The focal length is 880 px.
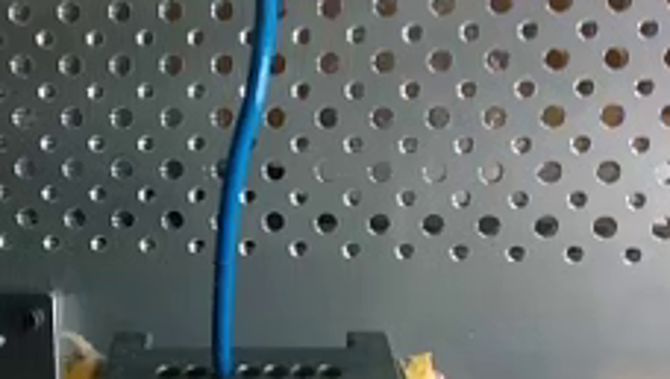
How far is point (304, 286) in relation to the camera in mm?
341

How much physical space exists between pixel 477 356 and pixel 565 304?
0.122ft

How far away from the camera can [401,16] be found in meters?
0.332

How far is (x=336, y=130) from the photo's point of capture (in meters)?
0.336

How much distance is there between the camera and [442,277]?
338 millimetres

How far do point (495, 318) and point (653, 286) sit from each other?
0.056 metres

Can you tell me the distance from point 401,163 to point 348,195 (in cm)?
2.3

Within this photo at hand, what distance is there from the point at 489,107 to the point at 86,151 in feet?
0.503

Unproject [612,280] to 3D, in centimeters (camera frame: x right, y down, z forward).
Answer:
(10.0, 3.4, 33.5)

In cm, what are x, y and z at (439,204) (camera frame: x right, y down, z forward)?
(3.8, 0.6, 33.6)

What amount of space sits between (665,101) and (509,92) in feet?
0.173

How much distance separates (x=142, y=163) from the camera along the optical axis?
340 mm

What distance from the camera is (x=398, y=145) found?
335 mm

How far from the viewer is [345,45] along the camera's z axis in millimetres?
334

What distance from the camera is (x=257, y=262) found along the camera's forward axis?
34.1 centimetres

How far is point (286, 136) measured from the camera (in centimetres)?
33.7

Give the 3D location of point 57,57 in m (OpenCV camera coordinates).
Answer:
(-0.108, -0.052, 0.339)

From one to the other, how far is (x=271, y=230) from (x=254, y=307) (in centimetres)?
3.1
